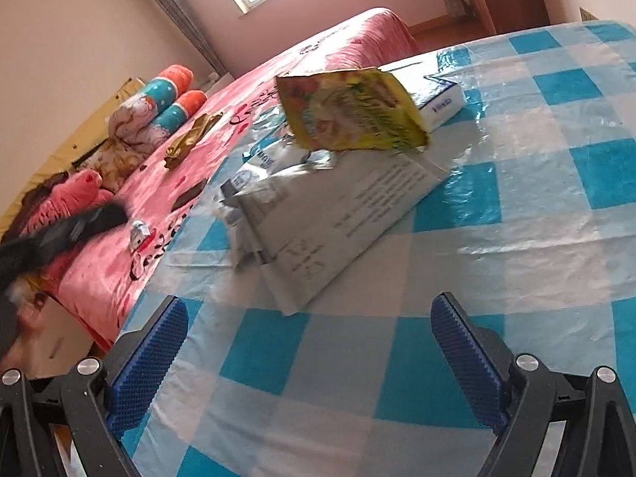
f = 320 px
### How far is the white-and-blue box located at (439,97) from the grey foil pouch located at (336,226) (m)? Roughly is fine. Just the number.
0.14

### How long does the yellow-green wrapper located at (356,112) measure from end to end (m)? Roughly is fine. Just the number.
0.08

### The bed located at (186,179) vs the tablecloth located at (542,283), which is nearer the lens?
tablecloth

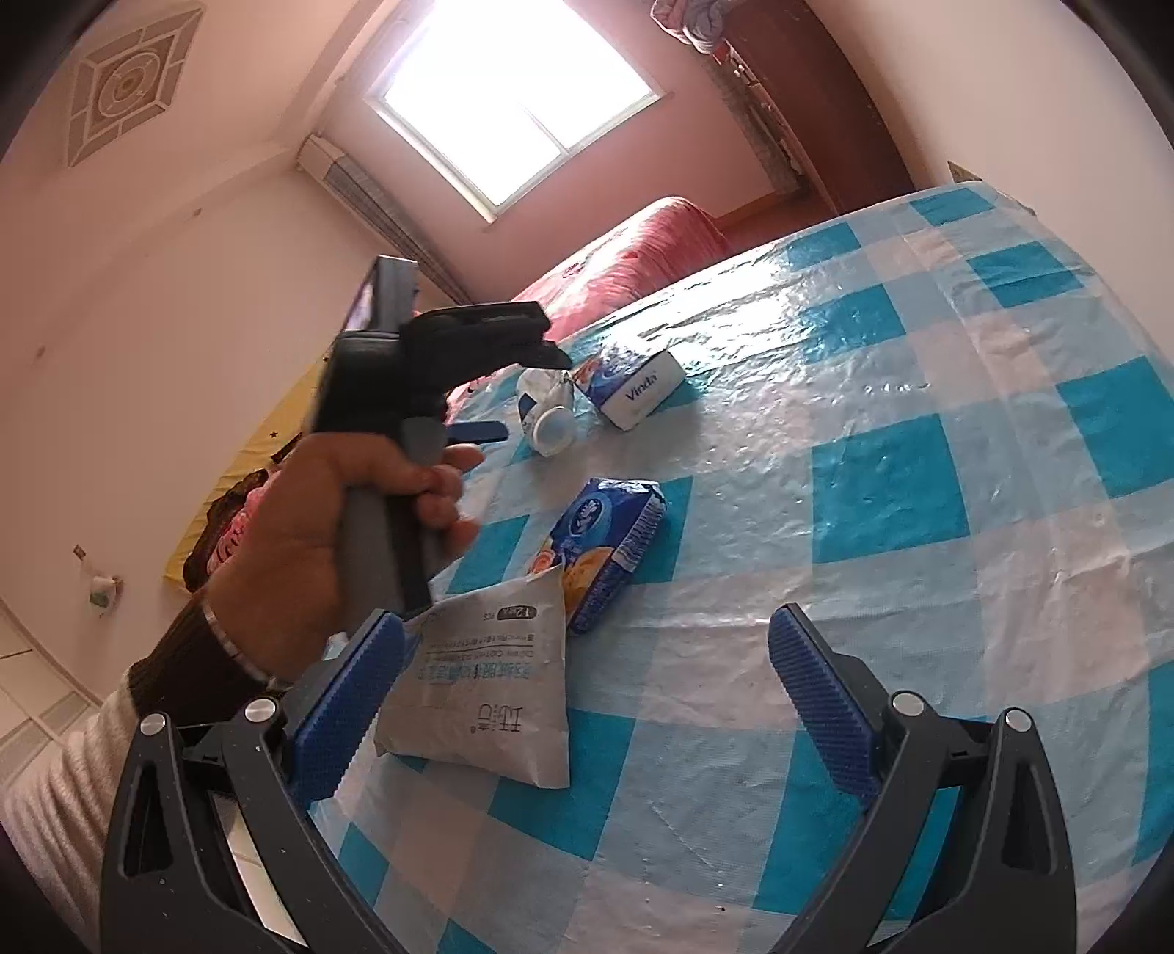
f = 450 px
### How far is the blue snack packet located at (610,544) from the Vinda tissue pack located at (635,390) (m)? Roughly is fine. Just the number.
0.10

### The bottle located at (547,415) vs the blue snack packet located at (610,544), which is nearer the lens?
blue snack packet

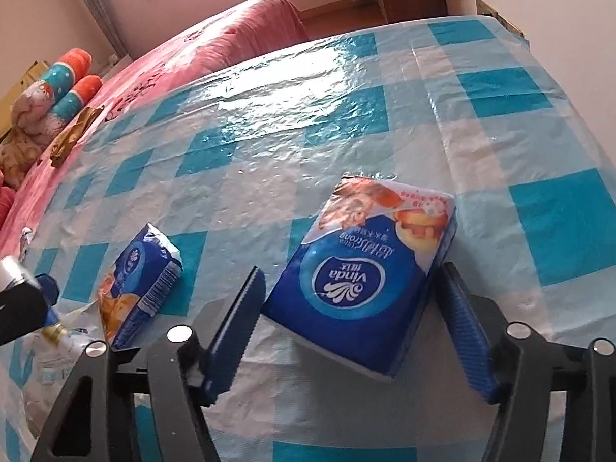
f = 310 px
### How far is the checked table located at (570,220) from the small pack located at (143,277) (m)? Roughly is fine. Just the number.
0.23

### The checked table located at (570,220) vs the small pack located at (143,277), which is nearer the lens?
checked table

